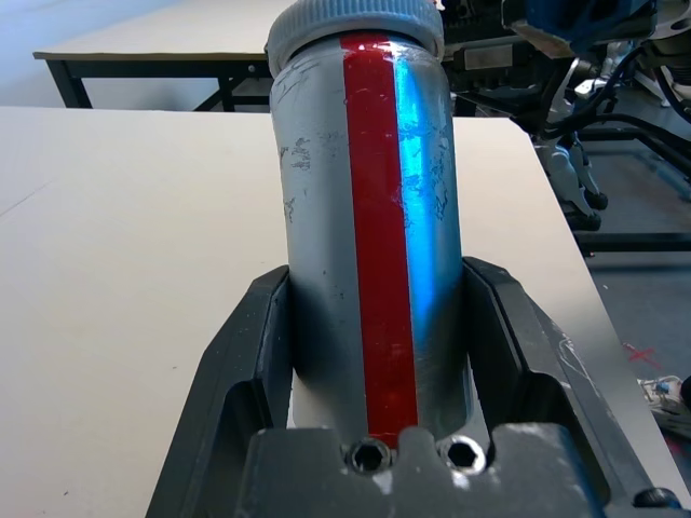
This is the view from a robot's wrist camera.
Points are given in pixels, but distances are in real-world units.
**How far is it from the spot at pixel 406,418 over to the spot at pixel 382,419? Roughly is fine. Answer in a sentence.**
The spot at pixel 406,418 and the spot at pixel 382,419 are 6 millimetres apart.

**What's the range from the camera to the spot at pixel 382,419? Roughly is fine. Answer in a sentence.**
The distance between the lens and the spot at pixel 382,419 is 98 millimetres.

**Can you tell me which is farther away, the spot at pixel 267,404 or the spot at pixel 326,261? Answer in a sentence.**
As for the spot at pixel 267,404 and the spot at pixel 326,261, the farther away is the spot at pixel 326,261.

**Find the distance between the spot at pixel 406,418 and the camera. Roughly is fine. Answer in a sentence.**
The range from the camera to the spot at pixel 406,418 is 98 millimetres.

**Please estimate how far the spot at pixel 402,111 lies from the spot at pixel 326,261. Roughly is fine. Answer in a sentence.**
The direct distance between the spot at pixel 402,111 and the spot at pixel 326,261 works out to 40 millimetres.

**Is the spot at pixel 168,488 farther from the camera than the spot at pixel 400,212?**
no

